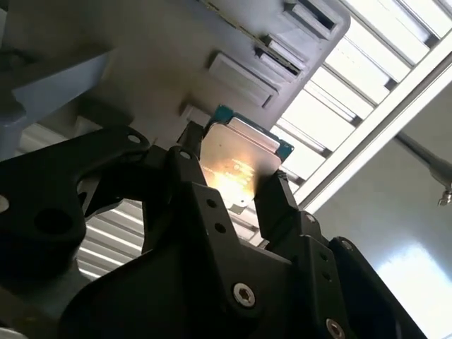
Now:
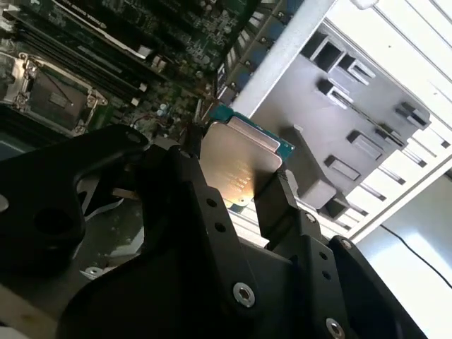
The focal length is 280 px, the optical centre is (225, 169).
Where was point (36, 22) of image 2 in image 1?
out of view
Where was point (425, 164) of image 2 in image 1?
[360, 120]
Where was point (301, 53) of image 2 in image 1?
out of view
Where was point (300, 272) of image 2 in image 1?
on the gripper
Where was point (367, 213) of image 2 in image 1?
hidden
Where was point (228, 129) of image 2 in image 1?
moved
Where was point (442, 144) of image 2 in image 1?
[384, 83]
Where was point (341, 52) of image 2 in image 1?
out of view
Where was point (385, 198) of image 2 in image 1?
[302, 180]
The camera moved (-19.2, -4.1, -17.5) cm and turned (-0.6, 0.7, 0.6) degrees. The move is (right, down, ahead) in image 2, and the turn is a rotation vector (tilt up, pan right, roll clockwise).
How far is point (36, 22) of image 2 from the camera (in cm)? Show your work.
Same point in image 1: out of view, so can't triangulate
Depth ≈ 29.5 cm
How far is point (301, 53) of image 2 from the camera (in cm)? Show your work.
Same point in image 1: out of view, so can't triangulate
Depth ≈ 33.4 cm
